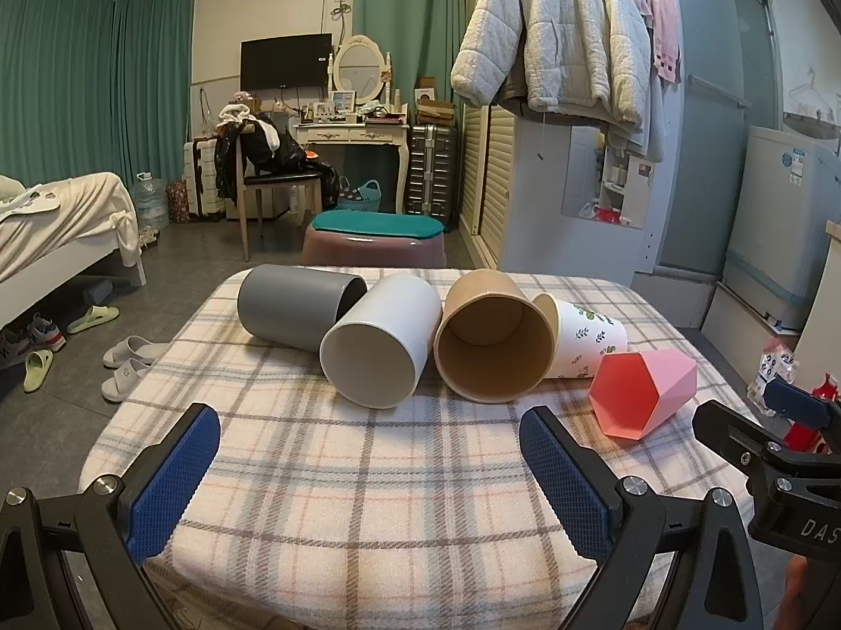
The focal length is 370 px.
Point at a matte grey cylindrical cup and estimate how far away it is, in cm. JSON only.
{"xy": [293, 313], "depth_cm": 28.8}
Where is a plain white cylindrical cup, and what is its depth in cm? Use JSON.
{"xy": [383, 349], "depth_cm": 23.3}
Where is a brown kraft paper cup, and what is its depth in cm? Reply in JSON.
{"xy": [493, 343], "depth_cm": 31.5}
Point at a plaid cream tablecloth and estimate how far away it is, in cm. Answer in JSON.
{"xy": [359, 492], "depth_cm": 19.4}
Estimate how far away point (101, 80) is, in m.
2.280
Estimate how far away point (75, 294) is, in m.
1.432
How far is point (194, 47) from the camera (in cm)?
232.1
